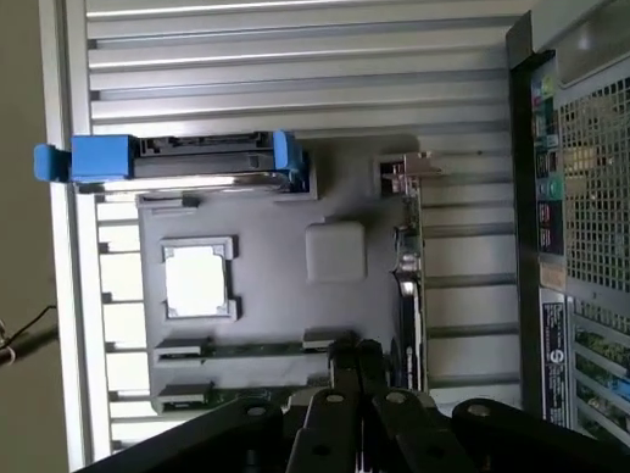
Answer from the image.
The camera depth at the ram at 254,348 is 372 mm.
The estimated depth of the table at 296,38 from the camera is 367 mm.
The range from the camera to the gray holder at 258,295 is 370 mm.
Point 497,150 has a depth from the camera of 363 mm.
Measured from the camera, the closer of point 245,379 and point 89,151 is point 89,151.
Measured in 3D, the distance from the gray holder at 258,295 to point 513,121 is 231 mm.
